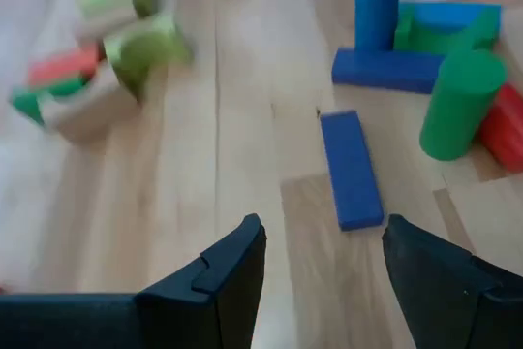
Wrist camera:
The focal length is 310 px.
**In standard image coordinates, where y grows downward, which of the blue flat bar or the red cylinder @ [514, 127] has the larger y value?**
The blue flat bar.

**To back away from the green cylinder @ [461, 101], should the gripper move toward the left or right side of the image?**
Left.

**If the arm picks up objects in order from the left of the image to the right, which does it grab first, the red cylinder @ [514, 127] or the blue flat bar?**
The blue flat bar.

**Starting at the red cylinder @ [514, 127] and applying the offset to the blue flat bar twice, on which side of the blue flat bar do you land, right or left?**
Left.

**If the camera rolled a half turn around its lens axis, which side of the image would the green cylinder @ [461, 101] be on, right or left?**
Left.

**Scanning the photo bottom row first and moving up, which gets encountered earlier, the blue flat bar or the red cylinder @ [514, 127]?**
The blue flat bar.

